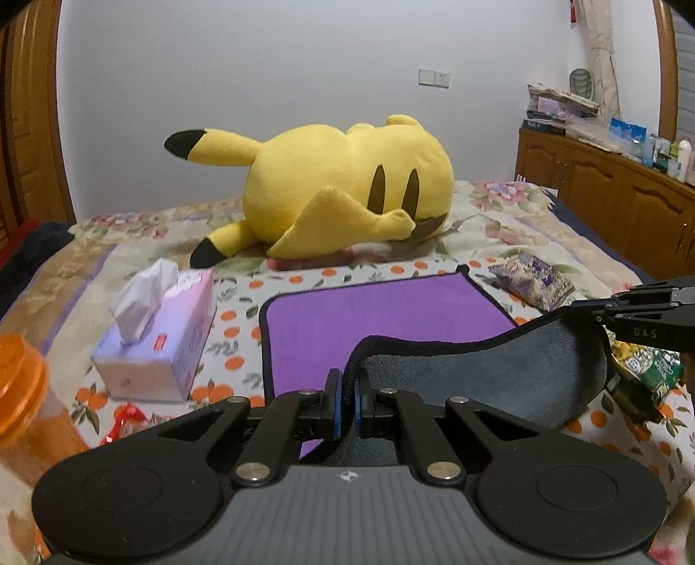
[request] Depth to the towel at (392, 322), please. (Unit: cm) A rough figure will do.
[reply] Approx. 36 centimeters
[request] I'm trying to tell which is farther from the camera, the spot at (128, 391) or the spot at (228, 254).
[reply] The spot at (228, 254)
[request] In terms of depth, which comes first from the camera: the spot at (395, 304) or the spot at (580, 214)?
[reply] The spot at (395, 304)
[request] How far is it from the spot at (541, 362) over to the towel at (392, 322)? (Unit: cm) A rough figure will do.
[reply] Approx. 18 centimeters
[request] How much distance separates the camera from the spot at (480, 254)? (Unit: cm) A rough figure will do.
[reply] Approx. 58 centimeters
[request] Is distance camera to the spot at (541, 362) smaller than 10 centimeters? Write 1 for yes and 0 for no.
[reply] 0
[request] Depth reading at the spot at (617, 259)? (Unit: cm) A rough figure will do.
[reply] Approx. 60 centimeters
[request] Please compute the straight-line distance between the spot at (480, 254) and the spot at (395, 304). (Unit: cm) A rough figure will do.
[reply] Approx. 28 centimeters
